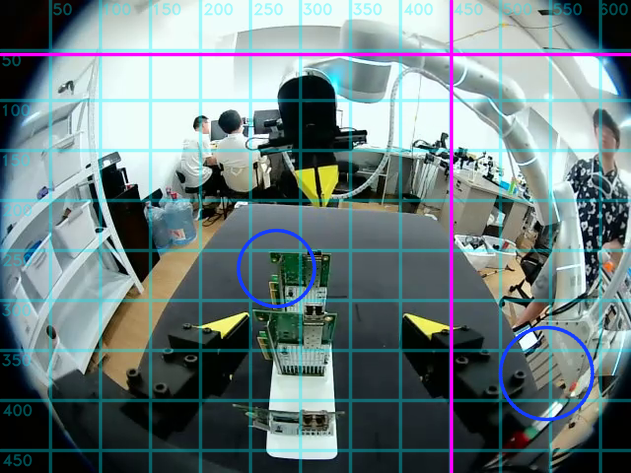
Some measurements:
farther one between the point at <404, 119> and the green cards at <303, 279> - the point at <404, 119>
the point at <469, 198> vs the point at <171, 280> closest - the point at <171, 280>
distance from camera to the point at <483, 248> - 5 ft
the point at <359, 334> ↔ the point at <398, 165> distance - 9 ft
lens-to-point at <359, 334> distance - 1 ft
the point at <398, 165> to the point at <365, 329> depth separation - 7 ft
